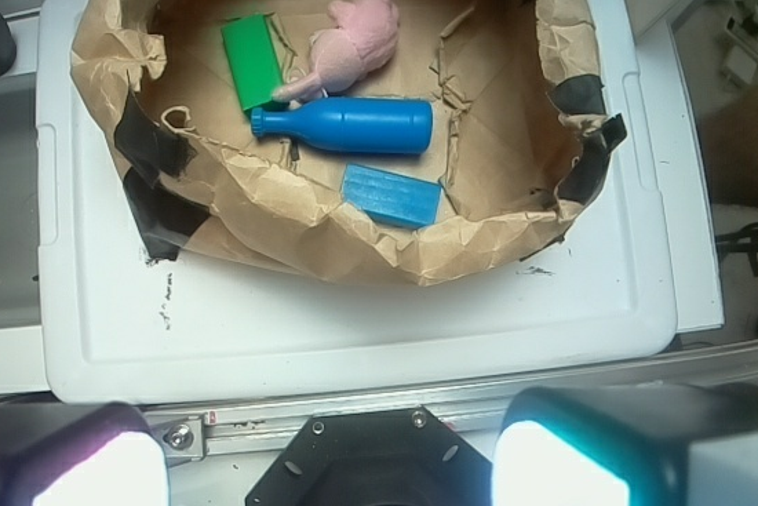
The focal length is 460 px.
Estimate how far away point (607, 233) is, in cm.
29.2
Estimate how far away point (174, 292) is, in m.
0.299
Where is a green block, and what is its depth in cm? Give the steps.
Location: (252, 59)
Opposite edges: (230, 70), (277, 57)
Apparent size = sqrt((277 - 230)**2 + (70 - 57)**2) = 49 px
Physical size ~ 3.2 cm
Distance = focal length * physical size / apparent size = 460 * 3.2 / 49 = 30.0 cm
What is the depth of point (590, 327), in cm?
28.7
